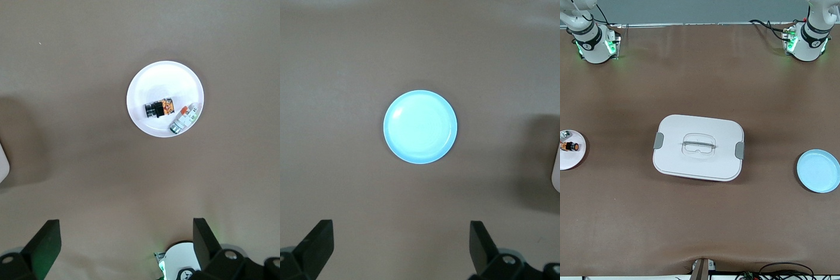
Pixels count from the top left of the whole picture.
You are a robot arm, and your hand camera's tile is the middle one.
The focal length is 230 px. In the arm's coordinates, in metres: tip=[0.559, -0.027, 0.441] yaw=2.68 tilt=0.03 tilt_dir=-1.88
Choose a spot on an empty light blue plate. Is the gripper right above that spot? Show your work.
Empty light blue plate: pixel (420, 126)
Spot straight below the gripper: (413, 160)
Gap right in the picture: about 0.022 m
Gap up in the picture: about 0.087 m
Picture right, in the arm's axes = (cos(yaw), sin(yaw)) = (cos(2.68), sin(2.68)) = (-0.895, 0.445)
Picture up, in the arm's axes = (-sin(yaw), cos(yaw)) = (-0.445, -0.895)
Move = gap right * picture right + gap up * picture up = 0.022 * (-0.895, 0.445) + 0.087 * (-0.445, -0.895) = (-0.058, -0.068) m
New position = tip + move = (0.559, -0.027) + (-0.058, -0.068) = (0.501, -0.095) m
Distance to move = sqrt((-0.058)^2 + (-0.068)^2) = 0.089 m
Lined up (within 0.02 m)? 0.089 >= 0.02, so no
